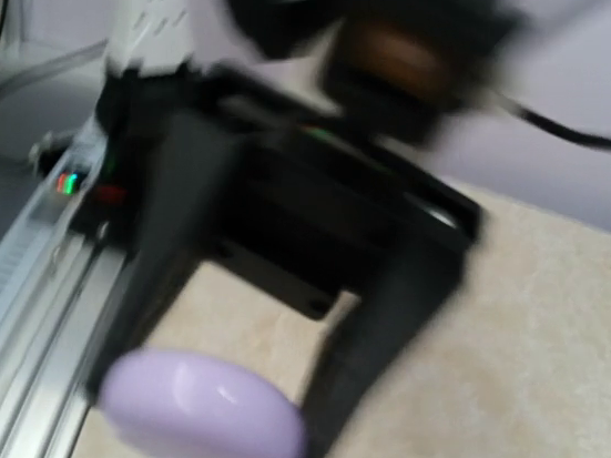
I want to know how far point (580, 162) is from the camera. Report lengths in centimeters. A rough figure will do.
75
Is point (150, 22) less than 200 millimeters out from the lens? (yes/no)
No.
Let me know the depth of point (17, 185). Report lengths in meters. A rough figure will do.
0.52
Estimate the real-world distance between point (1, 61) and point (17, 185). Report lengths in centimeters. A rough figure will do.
25
